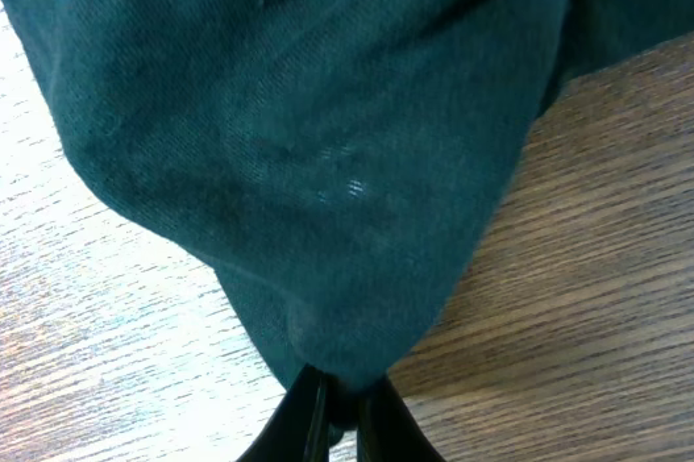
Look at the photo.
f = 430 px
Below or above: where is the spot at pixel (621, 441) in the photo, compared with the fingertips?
below
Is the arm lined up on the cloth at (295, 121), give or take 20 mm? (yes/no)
no
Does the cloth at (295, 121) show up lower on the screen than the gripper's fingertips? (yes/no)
no
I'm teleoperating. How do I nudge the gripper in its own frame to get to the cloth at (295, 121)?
left 8 mm, up 55 mm and forward 7 mm
